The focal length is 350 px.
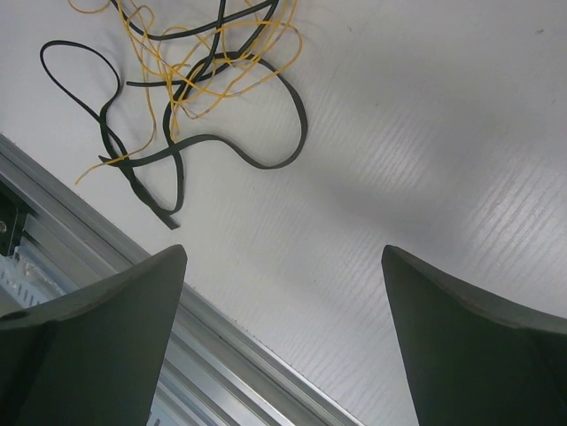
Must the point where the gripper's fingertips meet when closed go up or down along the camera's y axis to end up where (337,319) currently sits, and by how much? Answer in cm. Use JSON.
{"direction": "down", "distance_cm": 5.3}

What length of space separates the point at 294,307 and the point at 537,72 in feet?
0.660

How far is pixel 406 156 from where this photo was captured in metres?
0.207

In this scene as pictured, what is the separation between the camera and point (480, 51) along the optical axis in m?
0.184

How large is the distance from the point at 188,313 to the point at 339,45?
0.776ft

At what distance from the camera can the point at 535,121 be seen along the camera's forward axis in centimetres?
17.9

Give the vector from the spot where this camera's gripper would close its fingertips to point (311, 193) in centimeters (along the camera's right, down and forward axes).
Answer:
(1.9, -3.4, 8.4)

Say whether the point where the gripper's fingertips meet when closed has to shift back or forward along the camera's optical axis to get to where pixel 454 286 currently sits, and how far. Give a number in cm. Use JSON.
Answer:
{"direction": "back", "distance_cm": 5.2}

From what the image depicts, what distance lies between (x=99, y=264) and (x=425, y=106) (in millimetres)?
312

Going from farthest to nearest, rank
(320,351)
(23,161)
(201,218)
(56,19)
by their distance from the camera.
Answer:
(23,161) → (56,19) → (201,218) → (320,351)

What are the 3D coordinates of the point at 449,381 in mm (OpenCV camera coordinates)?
(43, 43, 90)

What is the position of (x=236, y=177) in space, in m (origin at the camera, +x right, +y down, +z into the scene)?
(-0.036, -0.029, 0.256)

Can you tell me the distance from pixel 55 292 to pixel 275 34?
337 mm

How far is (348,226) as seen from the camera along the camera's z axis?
22.7 cm

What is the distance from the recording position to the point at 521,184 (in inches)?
7.30

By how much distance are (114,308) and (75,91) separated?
11.70 inches

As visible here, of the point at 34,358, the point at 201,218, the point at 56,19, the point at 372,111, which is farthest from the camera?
the point at 56,19

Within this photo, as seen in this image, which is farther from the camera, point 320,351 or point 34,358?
point 320,351

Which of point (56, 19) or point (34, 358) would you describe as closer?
point (34, 358)

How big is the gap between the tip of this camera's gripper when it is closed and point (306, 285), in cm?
10.2

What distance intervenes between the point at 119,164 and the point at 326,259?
195 millimetres

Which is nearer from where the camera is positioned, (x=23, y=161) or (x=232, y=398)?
(x=232, y=398)

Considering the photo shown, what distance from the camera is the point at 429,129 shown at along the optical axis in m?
0.200

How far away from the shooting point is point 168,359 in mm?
310

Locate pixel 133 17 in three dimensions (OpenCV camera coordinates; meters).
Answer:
(-0.120, -0.159, 0.272)

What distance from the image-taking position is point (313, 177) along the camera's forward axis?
0.761ft

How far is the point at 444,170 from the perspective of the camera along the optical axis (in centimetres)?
20.0
